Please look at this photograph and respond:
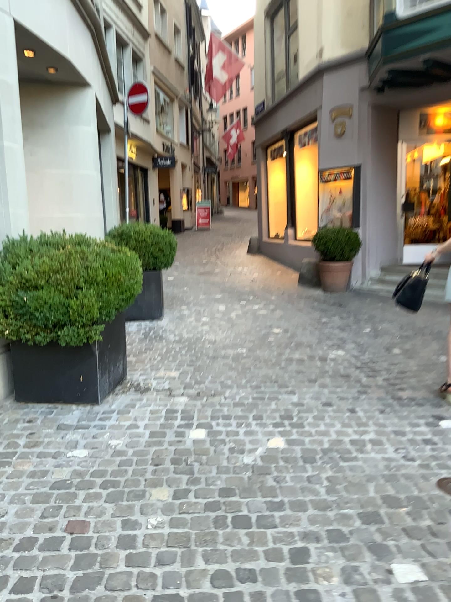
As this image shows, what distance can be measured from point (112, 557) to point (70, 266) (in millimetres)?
1829

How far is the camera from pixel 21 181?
12.1ft

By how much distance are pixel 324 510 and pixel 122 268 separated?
1.98 metres

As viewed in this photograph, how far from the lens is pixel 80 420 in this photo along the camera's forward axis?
3.09m

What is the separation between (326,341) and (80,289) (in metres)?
2.70

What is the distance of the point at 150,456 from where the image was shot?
2646 millimetres

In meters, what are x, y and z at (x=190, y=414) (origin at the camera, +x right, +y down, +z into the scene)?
(-0.22, 0.77, 3.21)

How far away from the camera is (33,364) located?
338cm

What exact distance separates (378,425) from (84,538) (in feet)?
6.02

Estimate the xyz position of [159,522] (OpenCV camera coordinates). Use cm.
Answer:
(-27, 95, 209)

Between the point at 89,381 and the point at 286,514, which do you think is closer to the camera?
the point at 286,514

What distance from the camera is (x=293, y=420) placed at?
3.10 meters

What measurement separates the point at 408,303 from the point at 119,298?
6.42 ft

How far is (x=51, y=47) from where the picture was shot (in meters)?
4.33

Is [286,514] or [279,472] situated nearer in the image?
[286,514]

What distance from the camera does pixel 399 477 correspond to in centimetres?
244

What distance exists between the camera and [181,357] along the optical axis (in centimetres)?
445

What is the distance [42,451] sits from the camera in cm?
269

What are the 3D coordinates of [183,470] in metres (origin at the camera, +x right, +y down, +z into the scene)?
(-0.21, 0.88, 2.51)

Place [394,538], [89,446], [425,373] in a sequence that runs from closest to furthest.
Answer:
[394,538] → [89,446] → [425,373]

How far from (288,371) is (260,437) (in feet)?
4.08

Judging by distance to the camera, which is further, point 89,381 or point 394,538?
point 89,381

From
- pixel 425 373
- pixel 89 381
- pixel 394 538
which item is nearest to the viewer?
pixel 394 538
